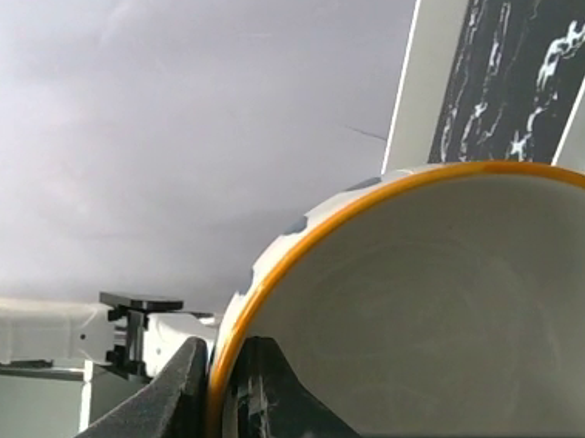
**Question:** Judging from the image, how far is pixel column 60, row 65 from pixel column 110, row 51 (cm)? Roughly is fine.
**Answer:** 6 cm.

**Question:** How far is pixel column 139, row 0 from me, looking through this camera (cm)? Roughly is fine.
**Answer:** 62 cm.

**Question:** depth of pixel column 250, row 193
In cm, please. Roughly is fine.
**Answer:** 76 cm.

